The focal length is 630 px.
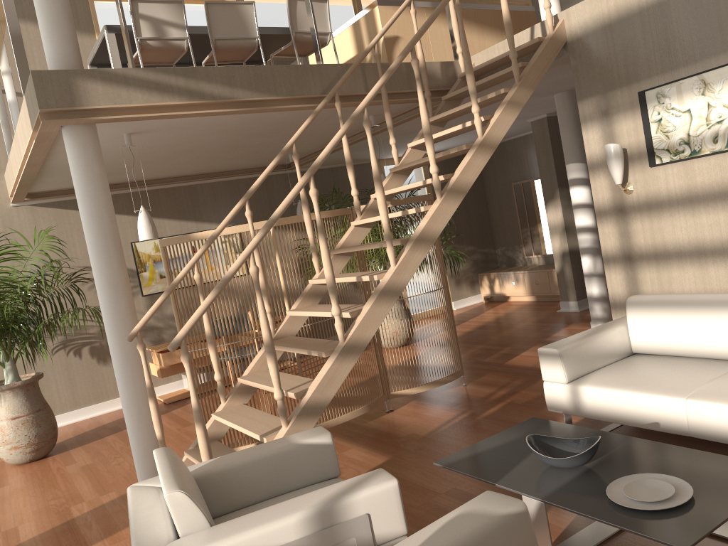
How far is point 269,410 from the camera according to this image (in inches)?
226

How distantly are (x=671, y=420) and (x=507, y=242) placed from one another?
6995 mm

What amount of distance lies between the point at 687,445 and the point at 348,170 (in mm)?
2748

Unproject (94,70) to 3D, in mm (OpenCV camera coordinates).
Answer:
(-1617, -1220, 3789)

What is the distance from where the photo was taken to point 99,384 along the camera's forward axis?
6.95 meters

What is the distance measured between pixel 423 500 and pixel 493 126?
2310 mm

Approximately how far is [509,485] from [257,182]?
2520 millimetres

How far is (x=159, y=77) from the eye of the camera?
3.99m

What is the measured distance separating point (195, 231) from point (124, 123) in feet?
10.9

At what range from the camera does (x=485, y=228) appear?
10.1 meters

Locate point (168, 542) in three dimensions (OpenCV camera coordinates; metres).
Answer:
(-0.64, 0.88, 2.05)

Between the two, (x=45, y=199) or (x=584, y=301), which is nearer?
(x=45, y=199)

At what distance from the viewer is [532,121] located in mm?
7700

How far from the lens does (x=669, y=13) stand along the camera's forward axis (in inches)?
150

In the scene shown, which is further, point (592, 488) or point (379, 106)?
point (379, 106)

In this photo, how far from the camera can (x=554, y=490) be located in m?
2.50

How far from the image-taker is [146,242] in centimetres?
727

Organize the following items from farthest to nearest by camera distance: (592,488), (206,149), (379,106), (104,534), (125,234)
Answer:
(125,234)
(206,149)
(379,106)
(104,534)
(592,488)

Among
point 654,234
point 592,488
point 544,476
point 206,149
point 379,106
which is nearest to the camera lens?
point 592,488

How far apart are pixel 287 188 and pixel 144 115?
4.35 meters

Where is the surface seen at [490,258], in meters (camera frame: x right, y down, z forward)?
(2.03, -0.23, 10.10)

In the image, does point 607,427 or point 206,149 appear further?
point 206,149

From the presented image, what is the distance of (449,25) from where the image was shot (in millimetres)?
5351
